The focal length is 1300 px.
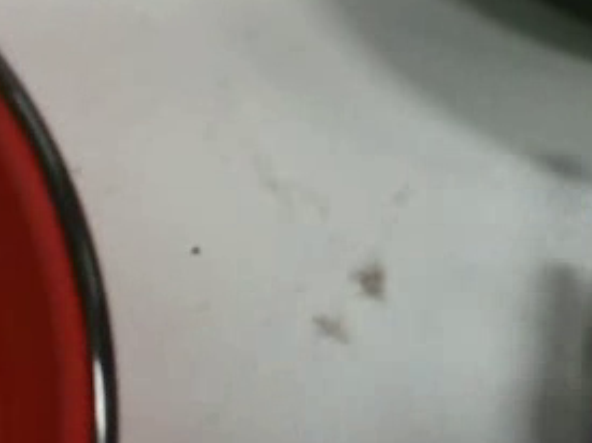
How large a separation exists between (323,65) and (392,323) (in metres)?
0.054

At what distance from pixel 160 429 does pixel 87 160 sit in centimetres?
5.4

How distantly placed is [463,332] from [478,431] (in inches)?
0.72

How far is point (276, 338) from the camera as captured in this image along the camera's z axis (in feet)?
0.755

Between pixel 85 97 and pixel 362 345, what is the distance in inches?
2.83

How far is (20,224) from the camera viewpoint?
0.216 m

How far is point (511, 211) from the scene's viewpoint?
235 mm

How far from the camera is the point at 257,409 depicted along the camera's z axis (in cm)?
22.5

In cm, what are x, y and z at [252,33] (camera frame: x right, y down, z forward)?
(-0.8, -3.6, 25.5)

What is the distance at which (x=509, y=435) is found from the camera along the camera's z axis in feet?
0.716

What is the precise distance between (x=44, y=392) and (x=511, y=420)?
0.077m

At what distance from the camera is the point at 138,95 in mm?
252

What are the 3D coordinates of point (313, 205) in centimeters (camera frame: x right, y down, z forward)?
(0.3, -0.3, 24.0)

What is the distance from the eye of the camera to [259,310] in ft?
0.763

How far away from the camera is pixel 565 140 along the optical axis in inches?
9.43

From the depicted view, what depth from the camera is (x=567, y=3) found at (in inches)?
9.13

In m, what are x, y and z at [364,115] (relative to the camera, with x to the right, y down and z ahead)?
(0.013, -0.020, 0.246)

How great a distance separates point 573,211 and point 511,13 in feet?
0.140
